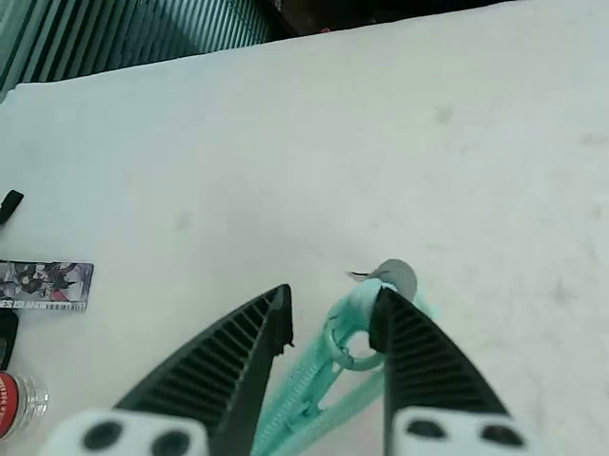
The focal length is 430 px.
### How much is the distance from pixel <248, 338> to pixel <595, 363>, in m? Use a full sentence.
The segment joining pixel <248, 338> and pixel <595, 363> has a length of 0.271 meters.

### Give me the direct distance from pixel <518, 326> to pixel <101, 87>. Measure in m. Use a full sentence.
The real-world distance between pixel <518, 326> and pixel <101, 87> is approximately 0.536 meters.

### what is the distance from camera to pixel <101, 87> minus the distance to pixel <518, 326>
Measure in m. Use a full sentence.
The depth gap between pixel <518, 326> and the farther pixel <101, 87> is 0.241 meters.

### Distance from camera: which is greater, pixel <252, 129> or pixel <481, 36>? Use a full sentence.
In this photo, of pixel <252, 129> and pixel <481, 36>, the more distant one is pixel <252, 129>.

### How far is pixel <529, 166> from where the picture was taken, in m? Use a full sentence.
The distance between the lens and pixel <529, 166> is 0.330 meters.

